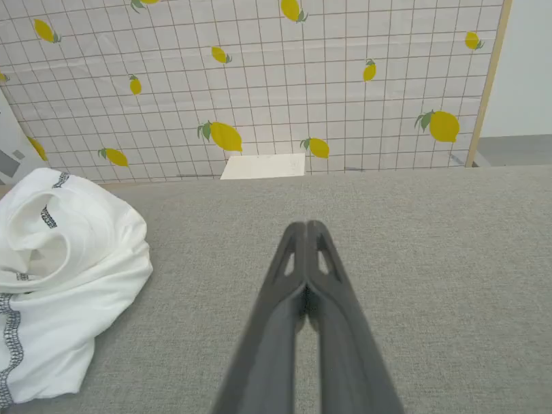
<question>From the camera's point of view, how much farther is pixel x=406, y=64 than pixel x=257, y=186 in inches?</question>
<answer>From the viewpoint, pixel x=406, y=64 is farther than pixel x=257, y=186 by approximately 14.0 in.</answer>
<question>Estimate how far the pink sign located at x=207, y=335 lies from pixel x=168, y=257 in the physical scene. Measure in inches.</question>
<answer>I can't tell, because I don't see any pink sign.</answer>
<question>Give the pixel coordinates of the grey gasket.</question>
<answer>I can't find the grey gasket in this picture.</answer>
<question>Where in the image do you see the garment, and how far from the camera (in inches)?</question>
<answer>x=2, y=295, 8.4 in</answer>
